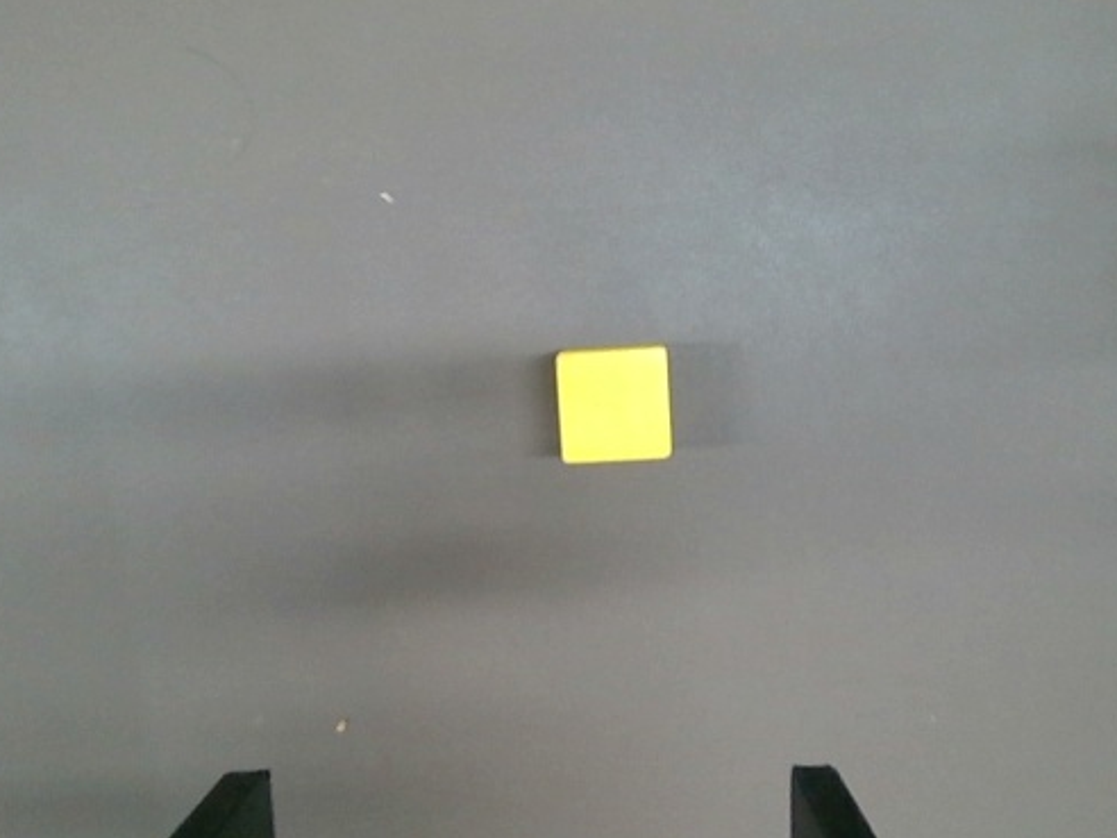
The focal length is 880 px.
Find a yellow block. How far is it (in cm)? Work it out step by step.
Pixel: (614, 391)
Edges: (611, 348), (616, 459)
Size in pixels = sqrt((616 - 611)^2 + (459 - 348)^2) = 111 px
True size: about 5.0 cm
Depth = focal length * true size / size in pixels = 880 * 5.0 / 111 = 39.6 cm
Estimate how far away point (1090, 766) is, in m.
0.461
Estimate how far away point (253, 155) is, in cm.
42.3
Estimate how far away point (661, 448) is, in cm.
39.5
